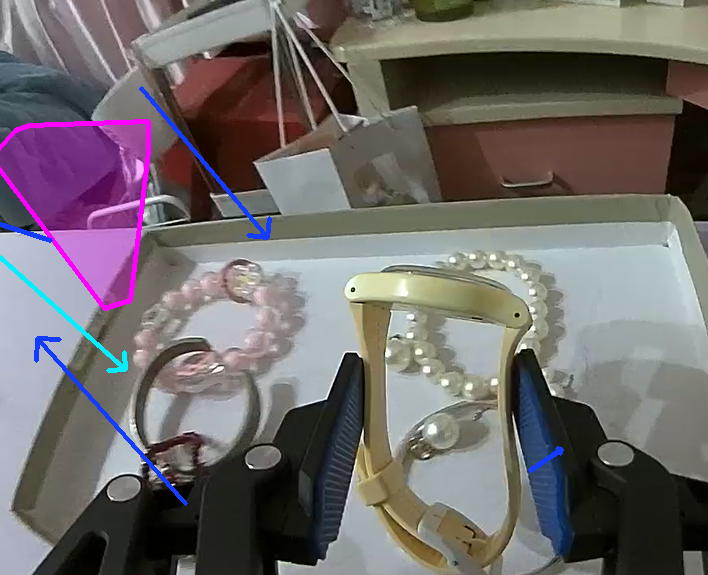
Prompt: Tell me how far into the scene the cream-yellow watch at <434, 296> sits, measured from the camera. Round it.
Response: 4 inches

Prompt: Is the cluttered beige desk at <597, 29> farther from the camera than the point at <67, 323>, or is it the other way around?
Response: The cluttered beige desk at <597, 29>

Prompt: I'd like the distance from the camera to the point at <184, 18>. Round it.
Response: 22 inches

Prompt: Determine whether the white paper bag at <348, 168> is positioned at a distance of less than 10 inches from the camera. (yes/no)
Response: No

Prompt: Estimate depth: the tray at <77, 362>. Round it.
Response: 9 inches

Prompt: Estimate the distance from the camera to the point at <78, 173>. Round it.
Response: 36 inches

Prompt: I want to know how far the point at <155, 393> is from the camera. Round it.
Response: 9 inches

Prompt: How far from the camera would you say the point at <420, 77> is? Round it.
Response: 21 inches

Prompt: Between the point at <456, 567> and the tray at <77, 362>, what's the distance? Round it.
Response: 8 inches

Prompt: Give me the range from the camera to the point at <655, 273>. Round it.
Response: 7 inches

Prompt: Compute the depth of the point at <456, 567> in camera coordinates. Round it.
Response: 4 inches

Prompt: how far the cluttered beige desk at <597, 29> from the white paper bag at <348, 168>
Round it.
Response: 12 inches

